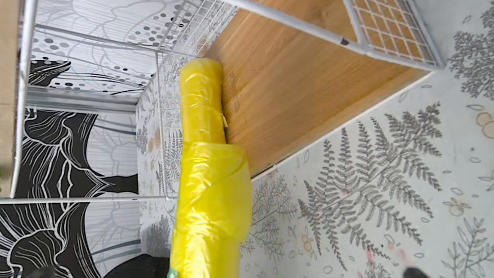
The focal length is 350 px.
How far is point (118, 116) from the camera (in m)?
0.848
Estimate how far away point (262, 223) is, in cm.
37.8
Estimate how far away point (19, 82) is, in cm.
17.1
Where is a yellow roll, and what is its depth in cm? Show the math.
Position in the image: (217, 190)
Opposite edges: (171, 256), (238, 265)
Apparent span = sqrt((238 - 171)^2 + (265 - 256)^2) = 68 px
Physical span: about 4.6 cm
Depth = focal length * physical span / apparent span = 350 * 4.6 / 68 = 23.7 cm
